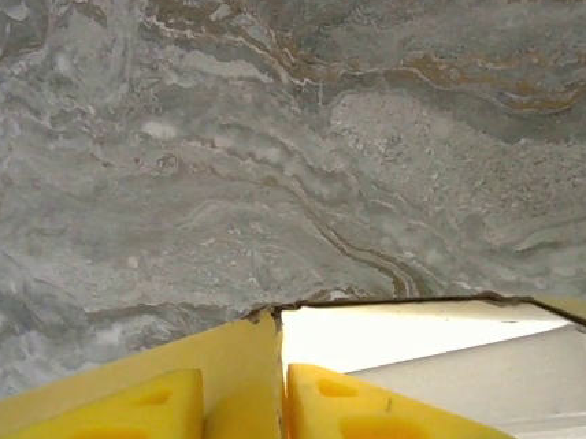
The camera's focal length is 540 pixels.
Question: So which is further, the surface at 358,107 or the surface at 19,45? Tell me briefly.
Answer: The surface at 19,45 is deeper.

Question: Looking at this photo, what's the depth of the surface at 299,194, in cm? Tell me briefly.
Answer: The camera is 34.4 centimetres from the surface at 299,194.

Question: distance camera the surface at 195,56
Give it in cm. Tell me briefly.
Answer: Depth: 35.6 centimetres.

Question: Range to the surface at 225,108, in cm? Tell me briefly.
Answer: Maybe 35.5 centimetres.

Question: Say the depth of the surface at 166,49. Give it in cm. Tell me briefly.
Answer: The depth is 36.5 centimetres.

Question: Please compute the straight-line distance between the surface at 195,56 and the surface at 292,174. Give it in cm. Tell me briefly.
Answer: I'd say 10.6 centimetres.

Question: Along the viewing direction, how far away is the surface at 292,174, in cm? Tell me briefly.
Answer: Approximately 34.4 centimetres.

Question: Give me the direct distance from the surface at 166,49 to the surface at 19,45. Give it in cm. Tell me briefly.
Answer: I get 16.5 centimetres.

